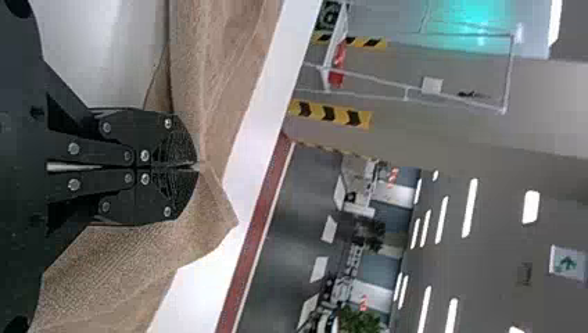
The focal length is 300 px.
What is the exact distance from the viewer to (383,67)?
2.224m

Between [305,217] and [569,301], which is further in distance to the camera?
[305,217]

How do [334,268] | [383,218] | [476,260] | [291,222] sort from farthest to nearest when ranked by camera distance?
[383,218]
[334,268]
[476,260]
[291,222]

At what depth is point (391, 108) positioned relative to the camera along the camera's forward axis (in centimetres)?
210.6

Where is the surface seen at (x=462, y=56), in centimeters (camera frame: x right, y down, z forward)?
(116.5, -77.6, 212.4)

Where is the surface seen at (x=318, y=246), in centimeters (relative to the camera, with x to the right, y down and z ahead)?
(40.4, 166.4, 618.4)

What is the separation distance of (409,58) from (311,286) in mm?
5380

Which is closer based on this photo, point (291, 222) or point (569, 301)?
point (569, 301)

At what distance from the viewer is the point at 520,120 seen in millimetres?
1899

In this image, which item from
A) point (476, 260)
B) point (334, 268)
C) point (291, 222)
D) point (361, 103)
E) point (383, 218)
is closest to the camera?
point (361, 103)

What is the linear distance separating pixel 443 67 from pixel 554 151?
34.20 inches

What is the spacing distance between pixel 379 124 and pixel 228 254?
1.832 m

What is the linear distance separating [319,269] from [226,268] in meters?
6.878

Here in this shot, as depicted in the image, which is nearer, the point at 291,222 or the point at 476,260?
the point at 291,222

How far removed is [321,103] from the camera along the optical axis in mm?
2248

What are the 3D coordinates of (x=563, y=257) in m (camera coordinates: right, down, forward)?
(2.145, 0.745, 2.415)

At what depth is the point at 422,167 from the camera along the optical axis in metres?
2.637

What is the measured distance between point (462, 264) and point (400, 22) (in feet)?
16.172

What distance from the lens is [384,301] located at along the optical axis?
12.601 meters

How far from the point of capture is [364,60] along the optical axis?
2275mm

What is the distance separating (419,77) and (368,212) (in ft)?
23.637

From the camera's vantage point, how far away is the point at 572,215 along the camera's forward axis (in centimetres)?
276.0

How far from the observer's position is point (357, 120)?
7.135ft
